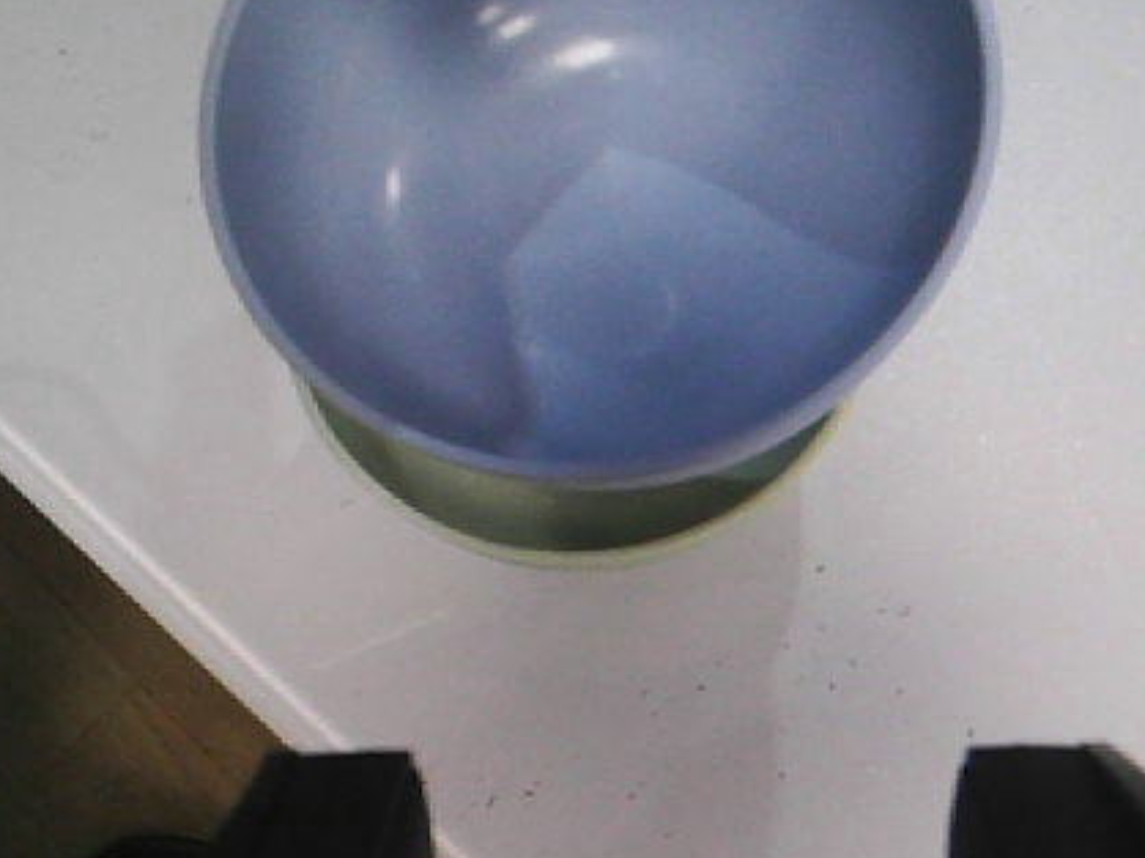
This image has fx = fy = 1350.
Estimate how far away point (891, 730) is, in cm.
32.7
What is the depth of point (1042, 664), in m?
0.332
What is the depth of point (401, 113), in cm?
30.7
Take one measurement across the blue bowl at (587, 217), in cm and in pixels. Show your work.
Actual span ≈ 15.0 cm
Opposite edges: (206, 174), (982, 174)
Span in the image = 982 − 206 = 776 px
